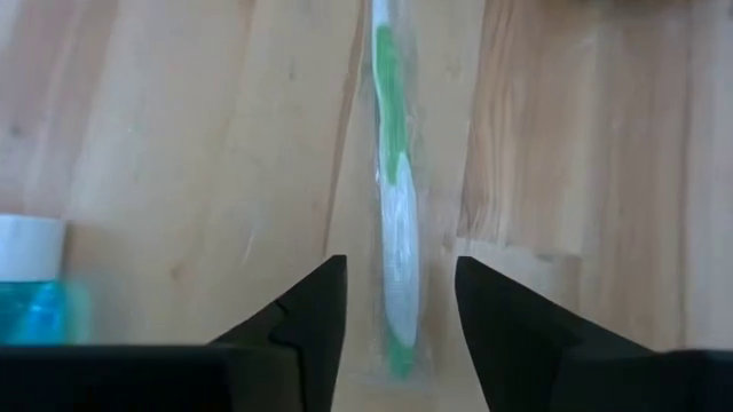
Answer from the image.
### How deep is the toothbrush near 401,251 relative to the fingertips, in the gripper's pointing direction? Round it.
roughly 0.02 m

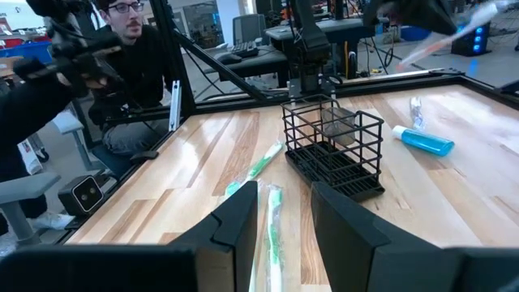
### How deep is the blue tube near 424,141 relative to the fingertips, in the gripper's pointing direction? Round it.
roughly 0.29 m

